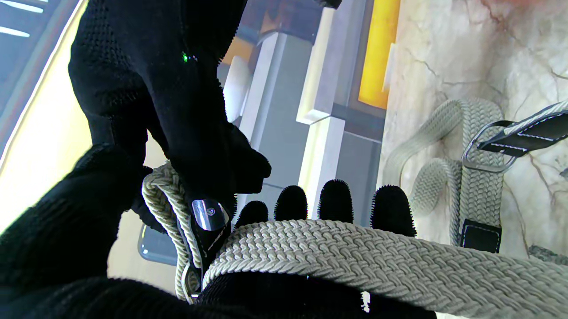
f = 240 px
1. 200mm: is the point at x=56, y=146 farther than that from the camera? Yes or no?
Yes.
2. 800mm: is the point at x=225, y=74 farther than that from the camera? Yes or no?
No.
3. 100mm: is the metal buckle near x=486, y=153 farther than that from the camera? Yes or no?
Yes.
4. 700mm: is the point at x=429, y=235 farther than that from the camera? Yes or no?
No.
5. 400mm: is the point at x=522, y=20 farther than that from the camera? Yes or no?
No.
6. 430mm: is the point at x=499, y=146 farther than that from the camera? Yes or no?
No.
